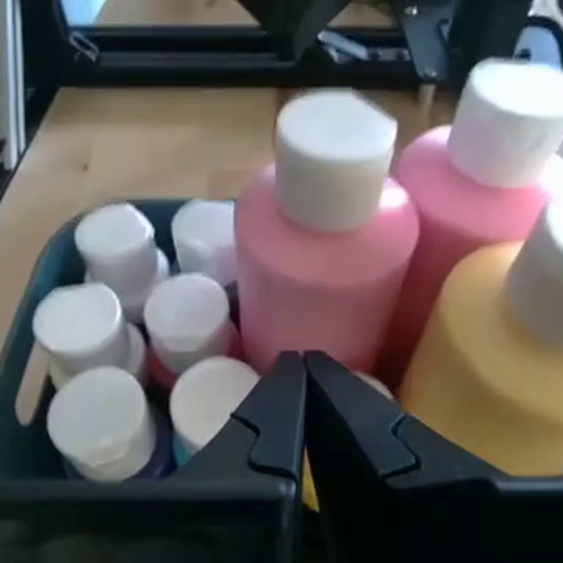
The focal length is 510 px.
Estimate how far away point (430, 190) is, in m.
0.14
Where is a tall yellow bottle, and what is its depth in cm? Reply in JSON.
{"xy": [541, 368], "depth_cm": 10.4}
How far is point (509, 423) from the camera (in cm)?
11.0
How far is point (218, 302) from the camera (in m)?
0.17
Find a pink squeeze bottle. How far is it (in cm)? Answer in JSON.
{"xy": [326, 219], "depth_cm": 12.1}
